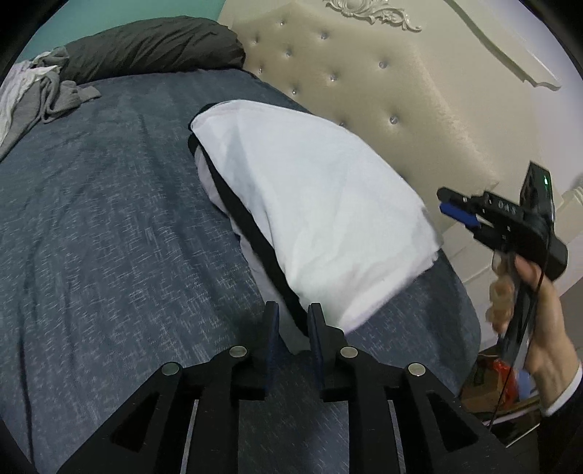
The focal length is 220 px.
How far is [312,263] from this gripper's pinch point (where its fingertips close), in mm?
54

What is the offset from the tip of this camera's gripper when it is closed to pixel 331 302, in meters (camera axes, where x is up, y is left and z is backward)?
(-0.004, -0.032, -0.032)

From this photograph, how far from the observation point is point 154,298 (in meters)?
0.200

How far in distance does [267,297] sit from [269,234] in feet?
0.233

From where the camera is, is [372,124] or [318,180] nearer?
[318,180]

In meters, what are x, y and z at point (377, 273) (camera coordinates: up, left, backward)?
(-0.020, -0.076, -0.182)

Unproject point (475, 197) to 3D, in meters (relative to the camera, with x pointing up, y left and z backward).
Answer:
(0.054, -0.195, -0.171)

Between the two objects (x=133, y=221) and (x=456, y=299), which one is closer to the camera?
(x=133, y=221)

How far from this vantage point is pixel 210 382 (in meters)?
0.062

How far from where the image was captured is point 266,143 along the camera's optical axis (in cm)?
24.9

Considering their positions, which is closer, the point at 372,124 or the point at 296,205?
the point at 296,205

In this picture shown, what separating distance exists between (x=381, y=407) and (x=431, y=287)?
0.361 meters

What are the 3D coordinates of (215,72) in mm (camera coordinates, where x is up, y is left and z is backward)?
(573, 233, -543)

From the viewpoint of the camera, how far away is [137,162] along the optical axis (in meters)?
0.282

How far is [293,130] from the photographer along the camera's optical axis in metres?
0.277

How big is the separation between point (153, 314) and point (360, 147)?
0.335 metres

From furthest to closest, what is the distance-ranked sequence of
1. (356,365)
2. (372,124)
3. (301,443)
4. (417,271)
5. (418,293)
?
(372,124) > (418,293) > (417,271) > (301,443) > (356,365)

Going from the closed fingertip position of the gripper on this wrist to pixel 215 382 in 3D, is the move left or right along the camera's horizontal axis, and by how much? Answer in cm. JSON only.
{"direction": "left", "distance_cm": 2.3}

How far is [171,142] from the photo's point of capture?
1.085ft

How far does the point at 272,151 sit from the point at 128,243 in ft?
0.654

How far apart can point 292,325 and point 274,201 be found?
118mm

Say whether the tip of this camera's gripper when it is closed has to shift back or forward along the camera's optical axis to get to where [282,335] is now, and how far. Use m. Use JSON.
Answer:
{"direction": "forward", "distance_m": 0.090}

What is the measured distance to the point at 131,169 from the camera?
271 mm

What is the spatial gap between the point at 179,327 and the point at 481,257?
55.3 centimetres

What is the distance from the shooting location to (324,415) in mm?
183

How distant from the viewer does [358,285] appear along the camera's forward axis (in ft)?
0.569

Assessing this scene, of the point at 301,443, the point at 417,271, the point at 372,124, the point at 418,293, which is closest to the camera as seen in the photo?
the point at 301,443
